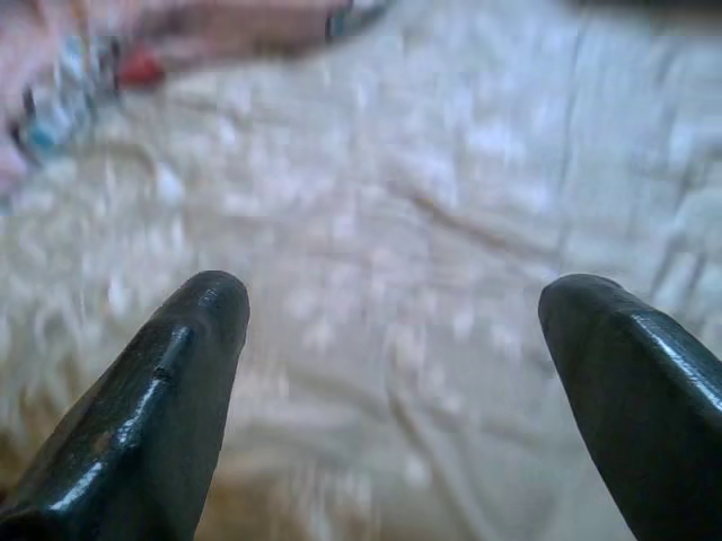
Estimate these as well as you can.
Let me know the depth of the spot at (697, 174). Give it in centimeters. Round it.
43 cm.
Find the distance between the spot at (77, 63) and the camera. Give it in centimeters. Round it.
43 cm.
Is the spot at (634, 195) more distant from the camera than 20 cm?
Yes.
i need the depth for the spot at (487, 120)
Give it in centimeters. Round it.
48 cm.
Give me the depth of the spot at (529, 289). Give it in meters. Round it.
0.33 m.
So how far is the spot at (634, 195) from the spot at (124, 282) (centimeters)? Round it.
43 cm.
